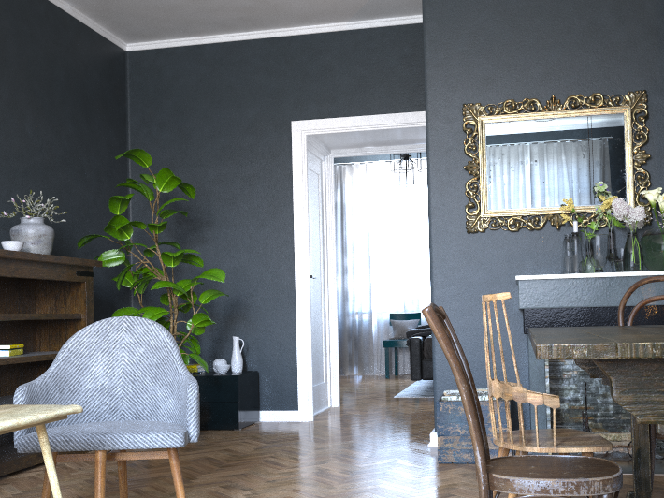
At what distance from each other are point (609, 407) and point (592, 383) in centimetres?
16

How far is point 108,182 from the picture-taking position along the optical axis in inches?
250

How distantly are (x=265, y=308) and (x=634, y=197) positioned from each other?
288 centimetres

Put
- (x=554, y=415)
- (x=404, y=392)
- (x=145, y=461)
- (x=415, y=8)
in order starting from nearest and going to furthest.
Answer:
(x=554, y=415), (x=145, y=461), (x=415, y=8), (x=404, y=392)

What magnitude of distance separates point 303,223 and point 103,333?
318 centimetres

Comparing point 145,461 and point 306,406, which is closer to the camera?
point 145,461

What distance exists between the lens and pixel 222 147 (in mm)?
6526

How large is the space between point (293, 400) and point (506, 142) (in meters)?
2.60

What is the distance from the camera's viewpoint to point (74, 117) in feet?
19.4

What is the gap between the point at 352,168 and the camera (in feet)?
36.1

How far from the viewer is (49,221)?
18.1ft

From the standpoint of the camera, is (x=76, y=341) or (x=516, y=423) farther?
(x=516, y=423)

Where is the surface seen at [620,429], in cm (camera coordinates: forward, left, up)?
(461, -163, -102)

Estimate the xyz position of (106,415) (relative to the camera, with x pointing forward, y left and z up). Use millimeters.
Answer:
(3187, 870, -640)

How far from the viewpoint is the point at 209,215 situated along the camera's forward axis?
6511 mm

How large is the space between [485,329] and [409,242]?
8068 mm

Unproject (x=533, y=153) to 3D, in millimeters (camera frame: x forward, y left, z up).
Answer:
(4852, -1178, 553)

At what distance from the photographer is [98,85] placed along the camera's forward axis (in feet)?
20.6

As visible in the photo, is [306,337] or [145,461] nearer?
[145,461]

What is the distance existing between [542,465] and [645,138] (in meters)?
3.15

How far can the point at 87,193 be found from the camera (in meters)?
6.03

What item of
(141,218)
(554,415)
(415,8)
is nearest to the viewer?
(554,415)

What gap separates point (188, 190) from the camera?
221 inches
